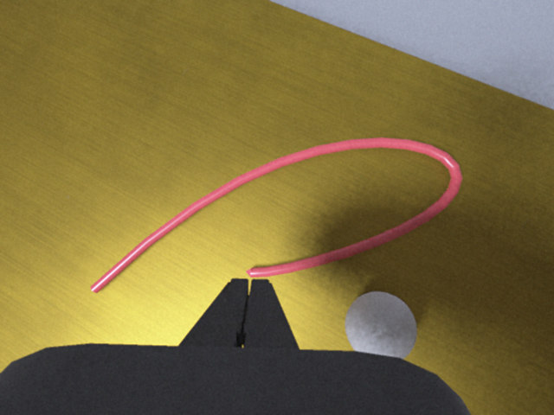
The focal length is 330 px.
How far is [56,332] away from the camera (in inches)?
9.30

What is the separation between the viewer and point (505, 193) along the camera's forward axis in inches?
8.59

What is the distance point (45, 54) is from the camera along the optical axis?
27.8cm

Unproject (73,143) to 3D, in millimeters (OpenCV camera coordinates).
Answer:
(-159, -50, 261)

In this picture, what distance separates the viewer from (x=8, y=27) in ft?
0.942

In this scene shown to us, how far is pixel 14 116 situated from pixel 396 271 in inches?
12.54

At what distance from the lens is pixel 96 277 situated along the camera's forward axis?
240 millimetres

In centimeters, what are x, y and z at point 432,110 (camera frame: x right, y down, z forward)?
(10.9, -6.8, 23.3)

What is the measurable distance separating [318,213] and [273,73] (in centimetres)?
11.1

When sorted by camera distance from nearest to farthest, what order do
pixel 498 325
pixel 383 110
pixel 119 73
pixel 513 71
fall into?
pixel 498 325, pixel 383 110, pixel 119 73, pixel 513 71

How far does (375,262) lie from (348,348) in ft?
0.190

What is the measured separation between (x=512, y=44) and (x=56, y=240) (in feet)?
2.494

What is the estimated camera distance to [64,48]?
0.277 m

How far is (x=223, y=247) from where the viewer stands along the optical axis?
23.3 centimetres

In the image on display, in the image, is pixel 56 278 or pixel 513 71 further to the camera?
pixel 513 71

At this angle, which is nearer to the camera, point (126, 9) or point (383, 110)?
point (383, 110)

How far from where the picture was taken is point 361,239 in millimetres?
224
